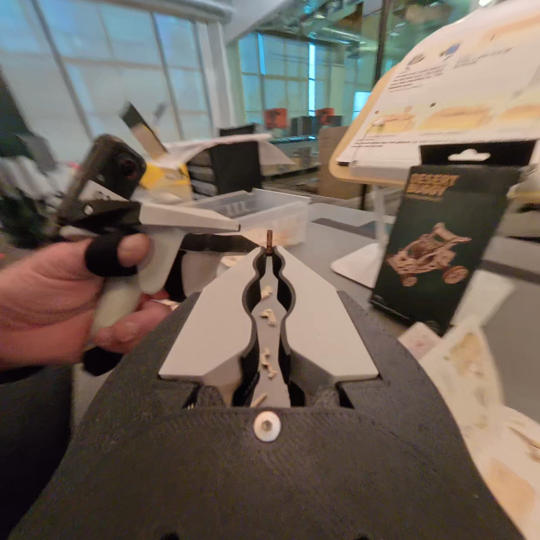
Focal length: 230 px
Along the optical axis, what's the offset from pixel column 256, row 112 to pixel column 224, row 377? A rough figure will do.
approximately -484 cm
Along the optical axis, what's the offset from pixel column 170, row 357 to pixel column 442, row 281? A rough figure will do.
approximately 18 cm
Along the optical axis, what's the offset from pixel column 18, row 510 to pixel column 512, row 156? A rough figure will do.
approximately 4 cm
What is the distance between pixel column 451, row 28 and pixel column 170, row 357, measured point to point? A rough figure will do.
approximately 58 cm
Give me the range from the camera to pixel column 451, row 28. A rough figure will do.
approximately 35 cm
